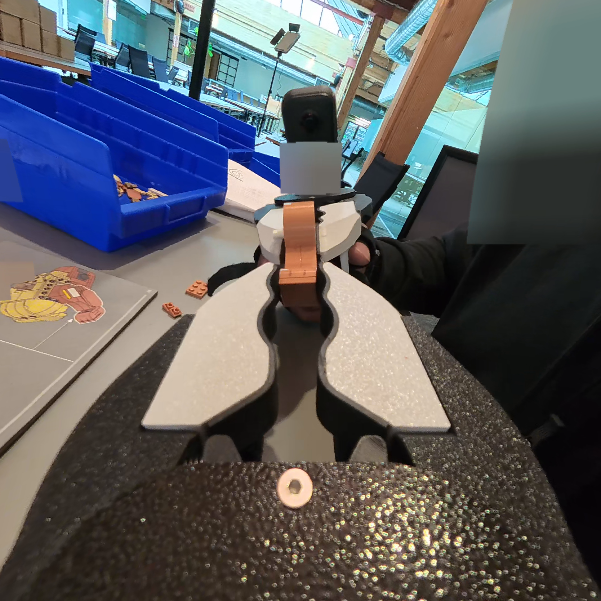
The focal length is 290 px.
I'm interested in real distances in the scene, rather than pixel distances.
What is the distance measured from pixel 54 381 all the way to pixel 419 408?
19.3 centimetres

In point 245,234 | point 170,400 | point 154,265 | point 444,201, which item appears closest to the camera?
point 170,400

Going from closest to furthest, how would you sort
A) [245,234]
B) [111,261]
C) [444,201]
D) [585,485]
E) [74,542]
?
1. [74,542]
2. [585,485]
3. [111,261]
4. [245,234]
5. [444,201]

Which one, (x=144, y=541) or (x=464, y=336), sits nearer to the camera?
(x=144, y=541)

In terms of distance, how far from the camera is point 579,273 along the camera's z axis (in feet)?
0.775

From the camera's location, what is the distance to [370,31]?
4.546 m

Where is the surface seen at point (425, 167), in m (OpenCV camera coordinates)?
(1.736, -1.868, 3.964)

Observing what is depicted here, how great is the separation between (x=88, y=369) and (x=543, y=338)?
1.104ft

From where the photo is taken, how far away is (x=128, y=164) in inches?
16.89

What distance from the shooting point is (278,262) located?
158 millimetres

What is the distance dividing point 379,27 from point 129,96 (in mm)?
5893

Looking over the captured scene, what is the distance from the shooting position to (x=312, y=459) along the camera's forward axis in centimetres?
18.8

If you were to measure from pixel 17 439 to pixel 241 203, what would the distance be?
398mm

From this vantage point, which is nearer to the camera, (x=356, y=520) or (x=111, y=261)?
(x=356, y=520)

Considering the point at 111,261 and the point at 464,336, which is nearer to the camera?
the point at 111,261

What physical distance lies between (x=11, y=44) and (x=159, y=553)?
2886 mm

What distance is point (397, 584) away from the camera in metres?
0.041

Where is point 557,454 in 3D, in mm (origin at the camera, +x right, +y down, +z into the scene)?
(168, 100, 194)

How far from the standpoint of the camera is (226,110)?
181.28 inches

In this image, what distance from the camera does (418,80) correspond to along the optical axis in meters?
1.393

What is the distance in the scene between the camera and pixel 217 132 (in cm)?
55.1

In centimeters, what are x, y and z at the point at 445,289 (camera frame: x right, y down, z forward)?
(19.7, -1.6, 39.4)

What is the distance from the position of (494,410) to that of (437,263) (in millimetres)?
357
